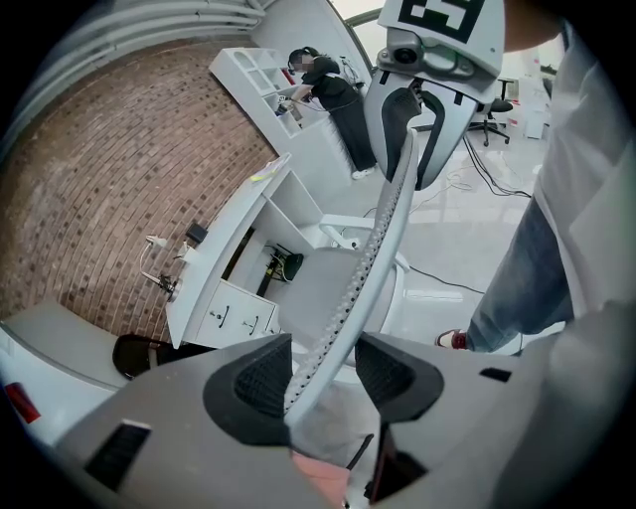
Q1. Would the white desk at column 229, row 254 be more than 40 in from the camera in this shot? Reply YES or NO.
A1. NO.

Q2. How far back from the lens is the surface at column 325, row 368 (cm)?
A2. Roughly 7.4 cm from the viewpoint.

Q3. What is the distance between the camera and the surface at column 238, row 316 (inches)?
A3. Maybe 27.1 in.

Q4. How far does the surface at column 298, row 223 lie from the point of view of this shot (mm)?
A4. I'd estimate 1498 mm.

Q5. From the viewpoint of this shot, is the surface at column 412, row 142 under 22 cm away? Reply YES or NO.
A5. YES.

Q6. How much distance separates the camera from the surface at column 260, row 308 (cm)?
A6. Roughly 80.4 cm from the viewpoint.

